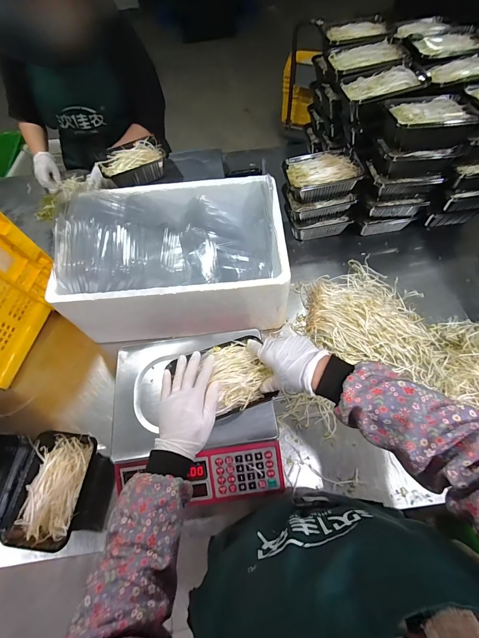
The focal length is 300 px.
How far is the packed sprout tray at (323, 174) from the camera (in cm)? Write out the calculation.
Edges: (286, 182), (364, 169)
Actual span ≈ 19.7 cm
Span in pixels = √((364 − 286)² + (182 − 169)²) = 79 px
Distance from the camera = focal length × actual span ÷ span in pixels = 300 × 19.7 ÷ 79 = 74.8 cm
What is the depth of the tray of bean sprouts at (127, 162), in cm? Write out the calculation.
Edges: (102, 176), (166, 155)
Actual span ≈ 18.7 cm
Span in pixels = √((166 − 102)² + (176 − 155)²) = 67 px
Distance from the camera = focal length × actual span ÷ span in pixels = 300 × 18.7 ÷ 67 = 83.7 cm
